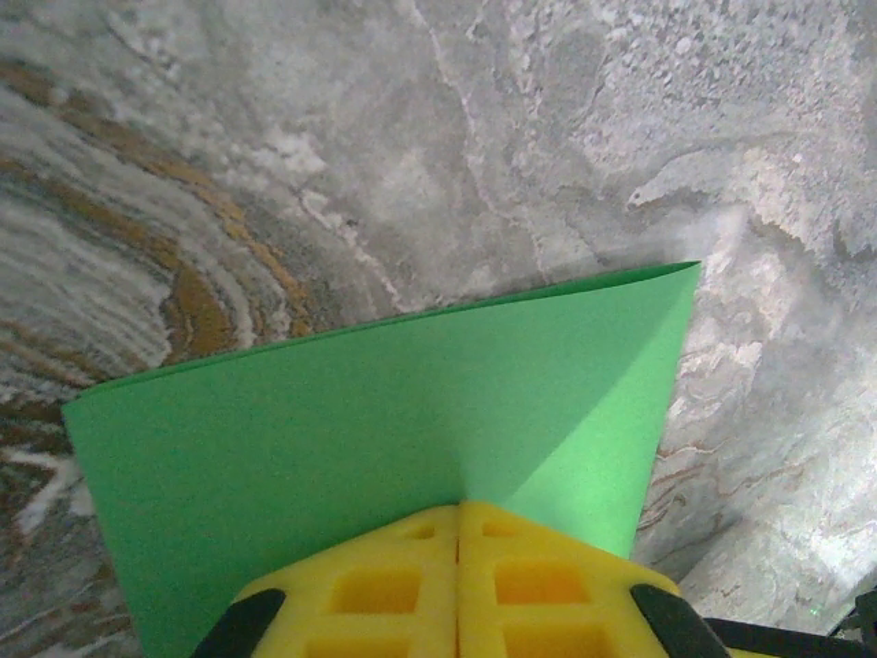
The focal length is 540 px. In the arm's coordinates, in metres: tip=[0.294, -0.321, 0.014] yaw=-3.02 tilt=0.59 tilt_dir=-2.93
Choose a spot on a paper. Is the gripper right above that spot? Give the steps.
Paper: pixel (369, 411)
Going straight down, the gripper lands at: (451, 531)
Gap right in the picture ≈ -0.015 m
Gap up in the picture ≈ 0.030 m
Picture right, in the arm's axes = (cos(yaw), sin(yaw)) = (cos(-3.02), sin(-3.02)) = (-0.993, -0.121)
Picture up, in the arm's axes = (-sin(yaw), cos(yaw)) = (0.121, -0.993)
Move = gap right × picture right + gap up × picture up = -0.015 × (-0.993, -0.121) + 0.030 × (0.121, -0.993) = (0.019, -0.028) m
New position = tip + move = (0.294, -0.321) + (0.019, -0.028) = (0.313, -0.349) m
Length of the move = √(0.019² + (-0.028)²) = 0.034 m
Lined up (within 0.02 m)? 0.034 ≥ 0.02, so no
